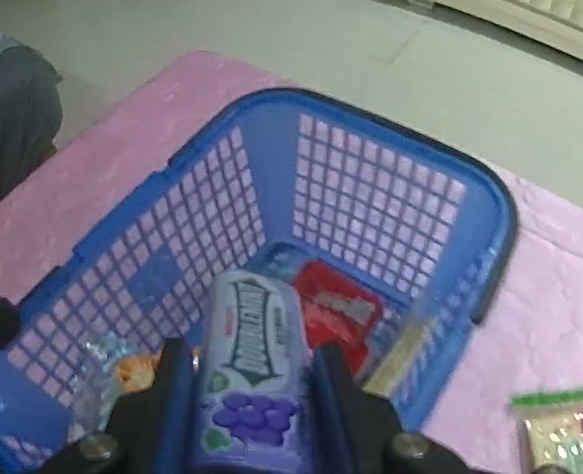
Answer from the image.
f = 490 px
Seen from the camera, the spot at pixel 525,30 lies at a depth of 129.2 cm.
Measured in 3D, the distance from the spot at pixel 222,1 to the spot at pixel 389,309 is 148.0 cm.
The spot at pixel 317,100 appears at a camera distance of 28.4 cm.
From the viewpoint of this photo, the spot at pixel 367,338 is 32.2 cm away.
The distance from the camera to the spot at pixel 323,15 is 142.5 cm.
As the crow flies, the spot at pixel 367,338 to the spot at pixel 317,100 is 15.9 cm.
The camera's distance to the spot at pixel 135,214 comes out to 24.3 cm.
Comparing the spot at pixel 222,1 and the spot at pixel 389,309, the more distant object is the spot at pixel 222,1.
